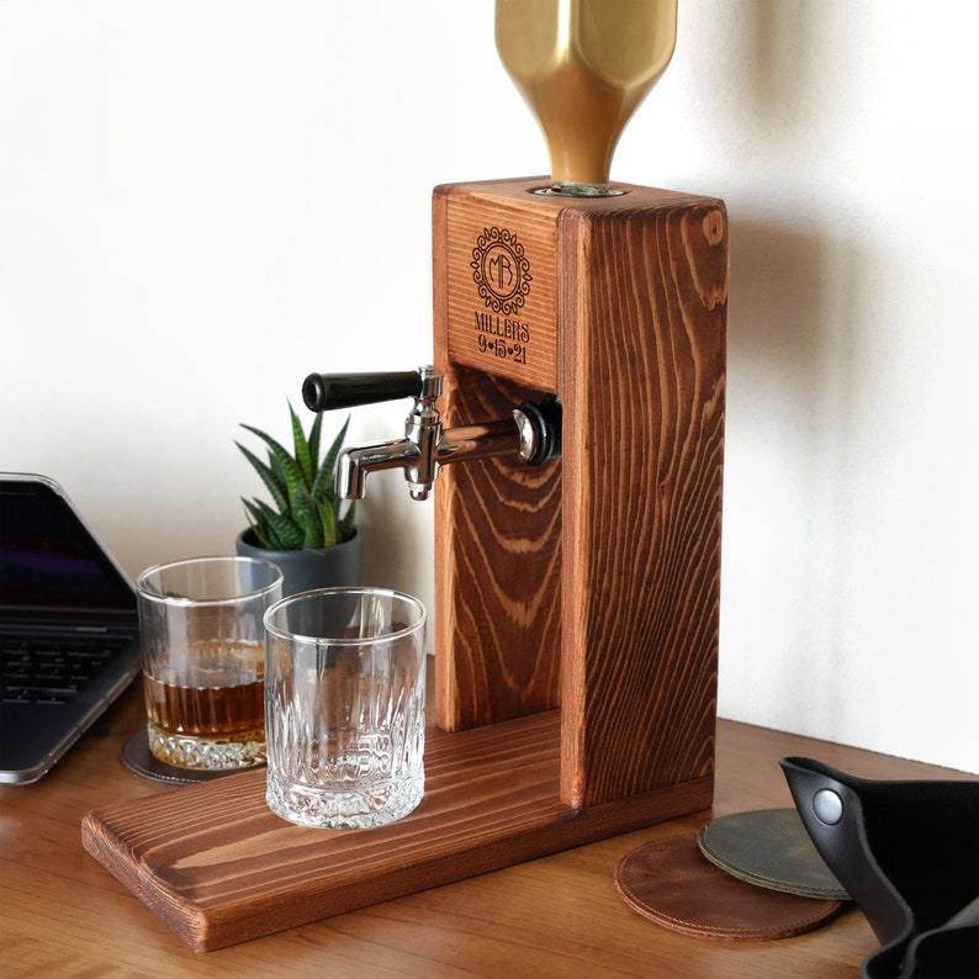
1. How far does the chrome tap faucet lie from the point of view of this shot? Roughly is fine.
1.09 m
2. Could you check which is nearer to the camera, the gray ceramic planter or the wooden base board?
The wooden base board
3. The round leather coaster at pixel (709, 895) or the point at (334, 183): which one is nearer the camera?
The round leather coaster at pixel (709, 895)
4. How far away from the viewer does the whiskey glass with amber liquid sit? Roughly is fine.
1.20 m
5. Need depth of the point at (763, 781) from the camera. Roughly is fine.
1.18 m
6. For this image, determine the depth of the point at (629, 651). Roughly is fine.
1.09 m
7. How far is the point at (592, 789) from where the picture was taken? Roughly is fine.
1.10 m
